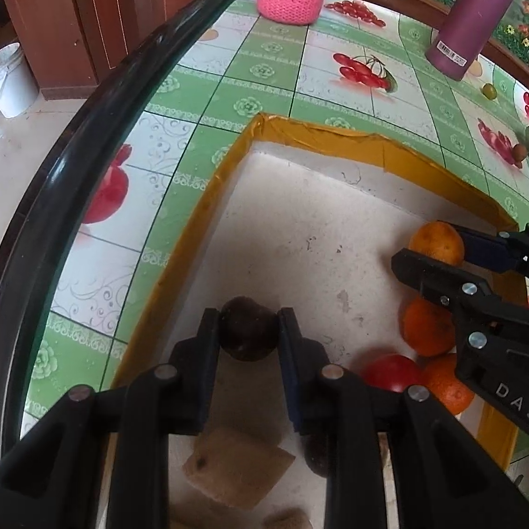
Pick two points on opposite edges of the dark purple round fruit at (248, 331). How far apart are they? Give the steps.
True size ≈ 2.7 cm
Opposite edges: (248, 297), (248, 361)
Size in pixels = 361 − 297 = 64 px
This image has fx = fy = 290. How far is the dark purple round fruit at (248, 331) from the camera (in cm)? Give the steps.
Distance from the camera = focal length × true size ÷ size in pixels = 290 × 2.7 ÷ 64 = 12.2 cm
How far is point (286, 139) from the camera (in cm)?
15.2
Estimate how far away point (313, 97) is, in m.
0.20
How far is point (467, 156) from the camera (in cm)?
20.2
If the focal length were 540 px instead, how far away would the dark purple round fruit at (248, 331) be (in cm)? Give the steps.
Distance from the camera = focal length × true size ÷ size in pixels = 540 × 2.7 ÷ 64 = 22.8 cm
